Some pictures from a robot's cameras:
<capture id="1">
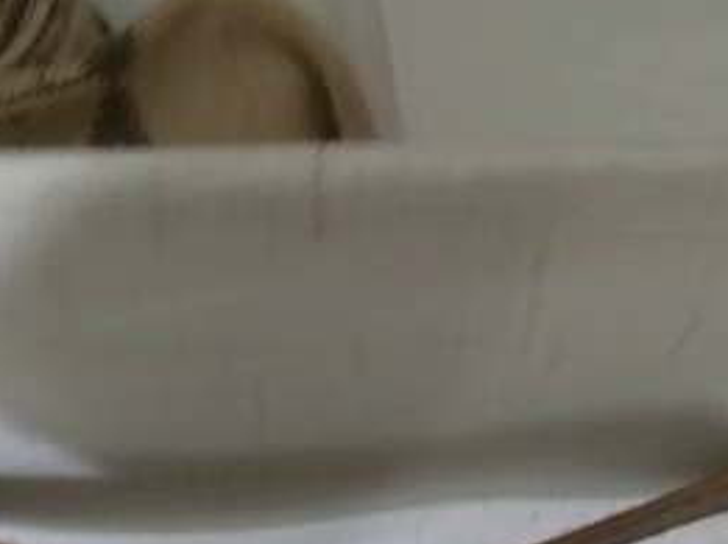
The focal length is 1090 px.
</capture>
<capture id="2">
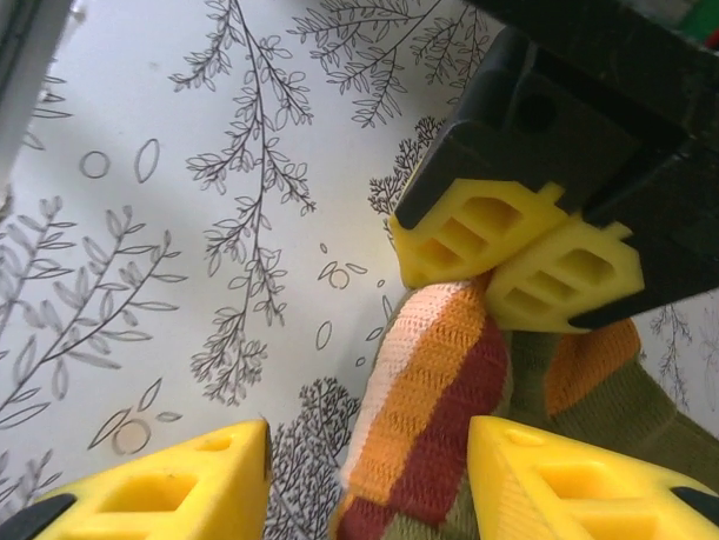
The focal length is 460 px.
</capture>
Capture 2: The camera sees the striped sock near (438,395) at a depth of 10 centimeters.
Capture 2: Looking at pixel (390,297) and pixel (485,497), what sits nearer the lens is pixel (485,497).
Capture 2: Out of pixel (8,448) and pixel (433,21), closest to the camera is pixel (8,448).
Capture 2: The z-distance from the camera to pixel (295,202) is 13 centimeters.
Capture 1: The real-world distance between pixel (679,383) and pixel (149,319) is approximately 6 centimeters.
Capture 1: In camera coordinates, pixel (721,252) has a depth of 10 centimeters.
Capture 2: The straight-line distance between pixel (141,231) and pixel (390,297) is 7 centimeters.
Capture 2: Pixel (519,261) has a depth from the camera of 10 centimeters.
